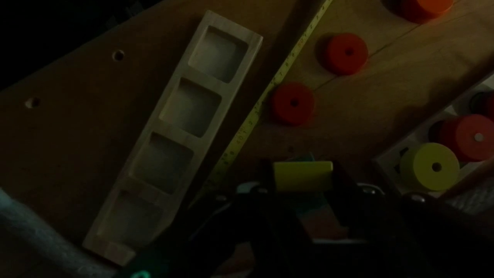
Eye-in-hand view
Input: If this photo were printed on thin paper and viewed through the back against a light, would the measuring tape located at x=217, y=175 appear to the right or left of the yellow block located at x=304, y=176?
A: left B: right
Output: B: right
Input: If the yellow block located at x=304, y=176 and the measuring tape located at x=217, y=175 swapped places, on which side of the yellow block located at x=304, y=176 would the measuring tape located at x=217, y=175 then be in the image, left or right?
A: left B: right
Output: B: right
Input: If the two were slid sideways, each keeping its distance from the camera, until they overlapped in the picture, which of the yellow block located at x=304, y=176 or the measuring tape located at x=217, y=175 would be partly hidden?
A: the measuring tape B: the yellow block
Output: A: the measuring tape
